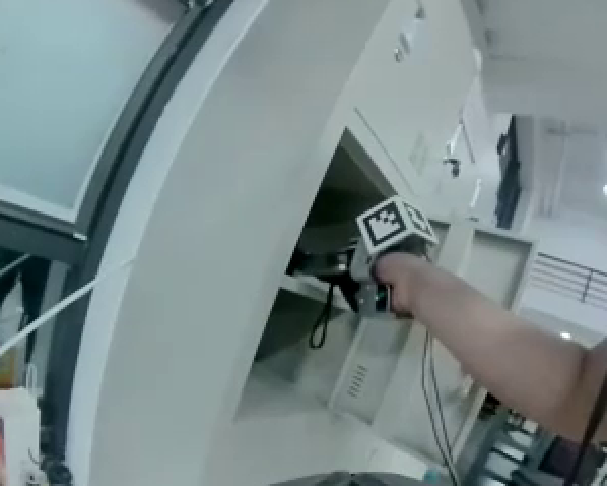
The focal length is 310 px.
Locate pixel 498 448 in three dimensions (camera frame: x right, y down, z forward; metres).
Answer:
(1.357, 1.369, 1.542)

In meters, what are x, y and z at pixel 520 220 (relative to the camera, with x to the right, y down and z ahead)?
(4.232, -0.642, 5.316)

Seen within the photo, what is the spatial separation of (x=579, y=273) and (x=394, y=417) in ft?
22.140

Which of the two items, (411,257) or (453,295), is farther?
(411,257)

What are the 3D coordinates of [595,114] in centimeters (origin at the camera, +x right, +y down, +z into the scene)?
(164.3, -87.3, 135.4)

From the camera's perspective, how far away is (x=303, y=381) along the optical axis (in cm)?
59.9

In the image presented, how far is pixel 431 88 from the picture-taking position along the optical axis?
561 mm

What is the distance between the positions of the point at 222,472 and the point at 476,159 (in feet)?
3.176

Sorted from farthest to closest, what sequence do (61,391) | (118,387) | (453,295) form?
1. (61,391)
2. (118,387)
3. (453,295)

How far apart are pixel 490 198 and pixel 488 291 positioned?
0.748 m

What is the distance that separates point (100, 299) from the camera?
2.378 ft

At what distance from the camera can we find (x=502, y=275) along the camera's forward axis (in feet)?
1.458

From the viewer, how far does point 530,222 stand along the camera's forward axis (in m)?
5.523

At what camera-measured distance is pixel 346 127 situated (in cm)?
41.5

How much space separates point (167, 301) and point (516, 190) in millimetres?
6678

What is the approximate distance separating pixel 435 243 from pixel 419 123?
265mm

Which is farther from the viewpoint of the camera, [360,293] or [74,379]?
[74,379]

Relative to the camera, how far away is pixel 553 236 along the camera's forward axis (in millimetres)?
5138

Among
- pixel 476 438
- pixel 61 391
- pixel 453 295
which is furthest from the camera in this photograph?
pixel 476 438

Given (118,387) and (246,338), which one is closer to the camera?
(246,338)

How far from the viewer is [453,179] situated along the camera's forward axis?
725 mm

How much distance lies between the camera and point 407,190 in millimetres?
568

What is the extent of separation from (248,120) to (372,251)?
289 mm
